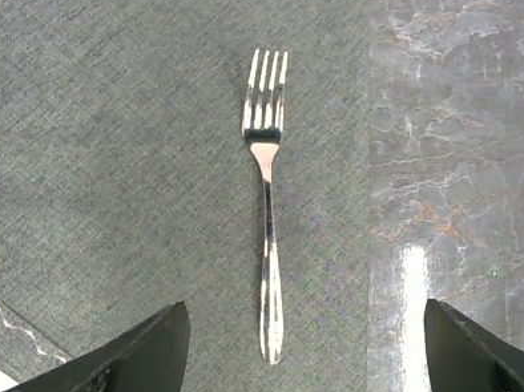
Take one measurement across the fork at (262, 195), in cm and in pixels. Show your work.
True span ≈ 19.3 cm
Edges: (260, 352), (265, 49)
Span in pixels = √((265 − 260)² + (352 − 49)²) = 303 px
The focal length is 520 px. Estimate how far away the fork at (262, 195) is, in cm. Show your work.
Depth = focal length × true span / span in pixels = 520 × 19.3 / 303 = 33.1 cm
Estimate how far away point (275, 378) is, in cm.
34.0
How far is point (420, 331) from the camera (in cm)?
38.8
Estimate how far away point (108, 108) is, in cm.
29.4
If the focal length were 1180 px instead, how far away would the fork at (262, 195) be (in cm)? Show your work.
Depth = focal length × true span / span in pixels = 1180 × 19.3 / 303 = 75.2 cm
